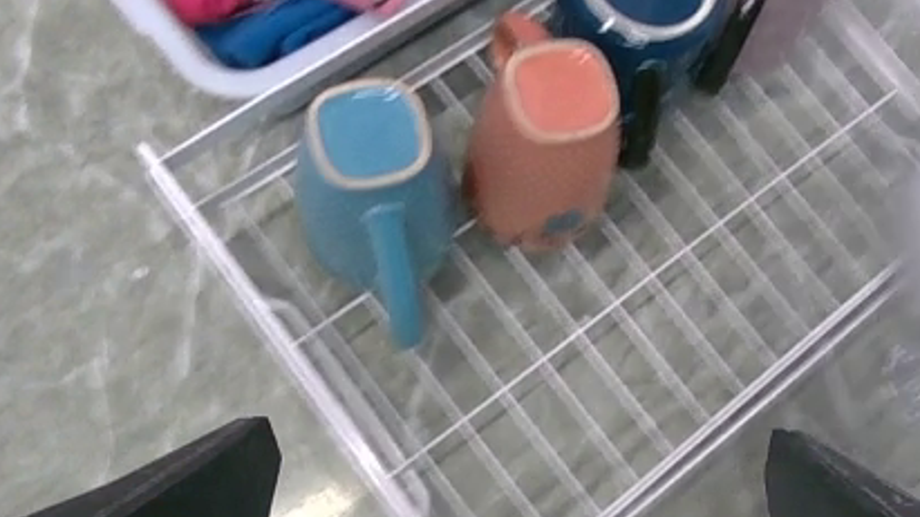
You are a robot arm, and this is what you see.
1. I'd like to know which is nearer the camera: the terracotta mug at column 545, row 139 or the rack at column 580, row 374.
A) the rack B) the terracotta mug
B
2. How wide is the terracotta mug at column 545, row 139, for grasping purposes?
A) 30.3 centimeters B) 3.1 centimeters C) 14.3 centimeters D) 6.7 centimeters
D
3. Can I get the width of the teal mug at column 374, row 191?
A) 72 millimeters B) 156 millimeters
A
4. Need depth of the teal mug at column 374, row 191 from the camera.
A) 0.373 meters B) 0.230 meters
A
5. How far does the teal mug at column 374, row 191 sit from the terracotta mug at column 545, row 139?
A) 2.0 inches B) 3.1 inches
B
